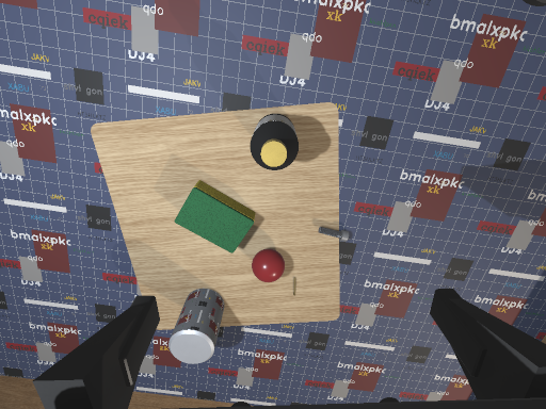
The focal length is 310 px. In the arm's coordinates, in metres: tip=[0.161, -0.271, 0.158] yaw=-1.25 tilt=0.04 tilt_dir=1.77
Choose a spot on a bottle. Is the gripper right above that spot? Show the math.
Bottle: pixel (274, 142)
Spot straight below the gripper: (284, 150)
Gap right in the image ~ -0.011 m
Gap up in the image ~ 0.010 m
Image right, in the arm's axes = (cos(yaw), sin(yaw)) = (cos(-1.25), sin(-1.25)) = (0.315, -0.949)
Image up, in the arm's axes = (-sin(yaw), cos(yaw)) = (0.949, 0.315)
Move = gap right * image right + gap up * image up = -0.011 * (0.315, -0.949) + 0.010 * (0.949, 0.315) = (0.006, 0.014) m
Goal = tip + move = (0.161, -0.271) + (0.006, 0.014) = (0.167, -0.257) m
Distance to move = sqrt(0.006**2 + 0.014**2) = 0.015 m
Lined up (within 0.02 m)? 0.015 < 0.02, so yes
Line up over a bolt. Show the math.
Bolt: pixel (335, 233)
Spot straight below the gripper: (284, 150)
Gap right in the image ~ 0.088 m
Gap up in the image ~ -0.167 m
Image right, in the arm's axes = (cos(yaw), sin(yaw)) = (cos(-1.25), sin(-1.25)) = (0.315, -0.949)
Image up, in the arm's axes = (-sin(yaw), cos(yaw)) = (0.949, 0.315)
Move = gap right * image right + gap up * image up = 0.088 * (0.315, -0.949) + (-0.167) * (0.949, 0.315) = (-0.131, -0.136) m
Goal = tip + move = (0.161, -0.271) + (-0.131, -0.136) = (0.030, -0.407) m
Distance to move = sqrt((-0.131)**2 + (-0.136)**2) = 0.189 m
Lined up already (within 0.02 m)? 0.189 >= 0.02, so no
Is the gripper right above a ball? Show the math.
Ball: pixel (268, 265)
Spot straight below the gripper: (284, 150)
Gap right in the image ~ -0.024 m
Gap up in the image ~ -0.206 m
Image right, in the arm's axes = (cos(yaw), sin(yaw)) = (cos(-1.25), sin(-1.25)) = (0.315, -0.949)
Image up, in the arm's axes = (-sin(yaw), cos(yaw)) = (0.949, 0.315)
Move = gap right * image right + gap up * image up = -0.024 * (0.315, -0.949) + (-0.206) * (0.949, 0.315) = (-0.203, -0.042) m
Goal = tip + move = (0.161, -0.271) + (-0.203, -0.042) = (-0.042, -0.313) m
Distance to move = sqrt((-0.203)**2 + (-0.042)**2) = 0.207 m
Lined up (within 0.02 m)? 0.207 >= 0.02, so no
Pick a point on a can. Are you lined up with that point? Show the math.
Can: pixel (197, 327)
Spot straight below the gripper: (284, 150)
Gap right in the image ~ -0.137 m
Gap up in the image ~ -0.291 m
Image right, in the arm's axes = (cos(yaw), sin(yaw)) = (cos(-1.25), sin(-1.25)) = (0.315, -0.949)
Image up, in the arm's axes = (-sin(yaw), cos(yaw)) = (0.949, 0.315)
Move = gap right * image right + gap up * image up = -0.137 * (0.315, -0.949) + (-0.291) * (0.949, 0.315) = (-0.319, 0.038) m
Goal = tip + move = (0.161, -0.271) + (-0.319, 0.038) = (-0.158, -0.233) m
Distance to move = sqrt((-0.319)**2 + 0.038**2) = 0.321 m
Lined up (within 0.02 m)? 0.321 >= 0.02, so no
